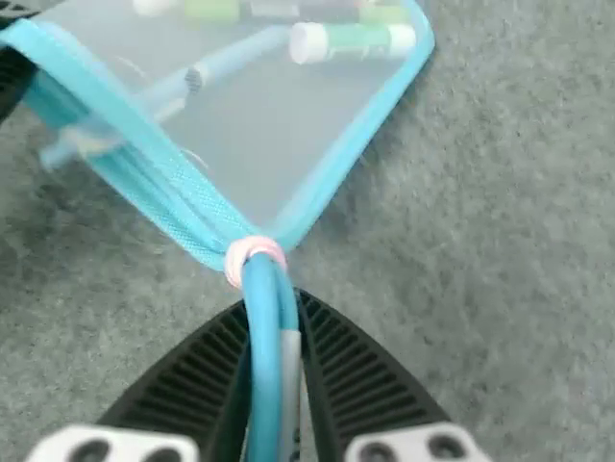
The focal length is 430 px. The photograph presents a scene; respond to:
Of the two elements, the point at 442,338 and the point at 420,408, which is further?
the point at 442,338

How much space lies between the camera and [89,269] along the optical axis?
9.60 inches

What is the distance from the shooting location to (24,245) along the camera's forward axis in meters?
0.238

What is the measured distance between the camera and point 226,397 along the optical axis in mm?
89

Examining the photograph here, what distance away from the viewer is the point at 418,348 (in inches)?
11.06

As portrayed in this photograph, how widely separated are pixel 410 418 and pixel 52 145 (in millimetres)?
245

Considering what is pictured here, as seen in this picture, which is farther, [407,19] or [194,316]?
[407,19]

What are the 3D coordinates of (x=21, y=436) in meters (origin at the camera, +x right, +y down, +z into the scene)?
(-0.160, 0.111, 0.233)

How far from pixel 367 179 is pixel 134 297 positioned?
158mm

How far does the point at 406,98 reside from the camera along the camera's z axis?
28.9 cm

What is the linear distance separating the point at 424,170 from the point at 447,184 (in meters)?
0.019

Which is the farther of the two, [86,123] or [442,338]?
[442,338]

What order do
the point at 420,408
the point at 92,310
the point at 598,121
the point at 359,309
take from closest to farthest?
1. the point at 420,408
2. the point at 92,310
3. the point at 359,309
4. the point at 598,121

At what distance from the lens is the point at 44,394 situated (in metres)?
0.237

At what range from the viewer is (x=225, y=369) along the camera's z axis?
3.83 inches

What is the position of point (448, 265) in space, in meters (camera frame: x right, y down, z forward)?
(0.087, 0.022, 0.288)

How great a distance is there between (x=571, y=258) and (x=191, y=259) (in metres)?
0.259

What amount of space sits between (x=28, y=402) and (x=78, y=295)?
63 mm

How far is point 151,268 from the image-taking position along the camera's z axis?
9.86 inches

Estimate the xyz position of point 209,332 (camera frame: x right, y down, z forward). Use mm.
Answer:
(-26, 25, 105)

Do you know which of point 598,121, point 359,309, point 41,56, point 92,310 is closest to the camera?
point 41,56

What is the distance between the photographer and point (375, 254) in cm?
27.9

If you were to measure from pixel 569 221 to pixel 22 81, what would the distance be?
1.071 ft
